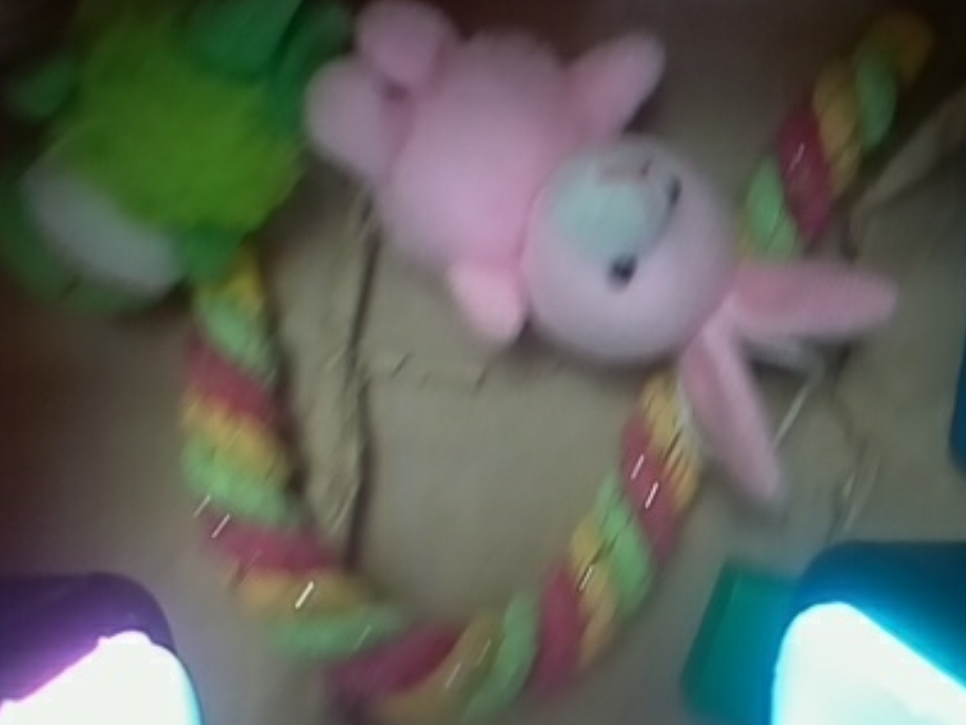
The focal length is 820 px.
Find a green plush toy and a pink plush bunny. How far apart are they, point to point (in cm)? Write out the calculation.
Green plush toy: at (171, 99), depth: about 14.6 cm
Pink plush bunny: at (565, 228), depth: about 14.2 cm
Difference in the image plane: about 7.5 cm
Depth difference = 14.6 - 14.2 = 0.4 cm
Total distance = sqrt(difference in the image plane^2 + depth difference^2) = sqrt(7.5^2 + 0.4^2) = 7.5 cm
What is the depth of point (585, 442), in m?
0.187
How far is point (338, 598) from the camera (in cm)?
15.9
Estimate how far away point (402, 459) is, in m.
0.191
